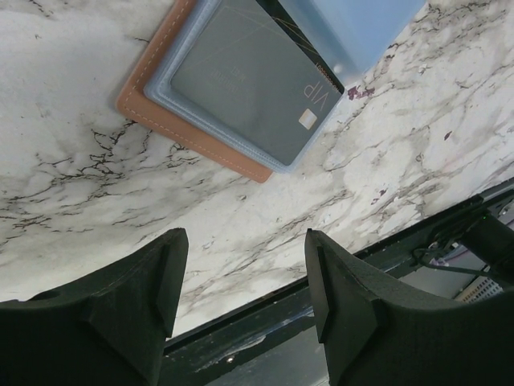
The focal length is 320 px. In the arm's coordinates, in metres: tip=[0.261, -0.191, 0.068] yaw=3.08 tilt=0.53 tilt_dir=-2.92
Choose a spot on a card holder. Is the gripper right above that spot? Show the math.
Card holder: at (132, 104)
Spot straight below the gripper: (203, 175)
Gap right in the picture ≈ -0.028 m
Gap up in the picture ≈ 0.053 m
Picture right, in the arm's axes = (cos(yaw), sin(yaw)) = (cos(3.08), sin(3.08)) = (-0.998, 0.062)
Picture up, in the arm's axes = (-sin(yaw), cos(yaw)) = (-0.062, -0.998)
Move = gap right × picture right + gap up × picture up = -0.028 × (-0.998, 0.062) + 0.053 × (-0.062, -0.998) = (0.025, -0.055) m
Target = tip + move = (0.261, -0.191) + (0.025, -0.055) = (0.286, -0.246) m
Length of the move = √(0.025² + (-0.055)²) = 0.060 m
Lined up (within 0.02 m)? 0.060 ≥ 0.02, so no
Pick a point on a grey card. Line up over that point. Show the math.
Grey card: at (243, 84)
Spot straight below the gripper: (203, 175)
Gap right in the picture ≈ 0.019 m
Gap up in the picture ≈ 0.057 m
Picture right, in the arm's axes = (cos(yaw), sin(yaw)) = (cos(3.08), sin(3.08)) = (-0.998, 0.062)
Picture up, in the arm's axes = (-sin(yaw), cos(yaw)) = (-0.062, -0.998)
Move = gap right × picture right + gap up × picture up = 0.019 × (-0.998, 0.062) + 0.057 × (-0.062, -0.998) = (-0.022, -0.056) m
Target = tip + move = (0.261, -0.191) + (-0.022, -0.056) = (0.239, -0.247) m
Length of the move = √((-0.022)² + (-0.056)²) = 0.060 m
Lined up already (within 0.02 m)? 0.060 ≥ 0.02, so no
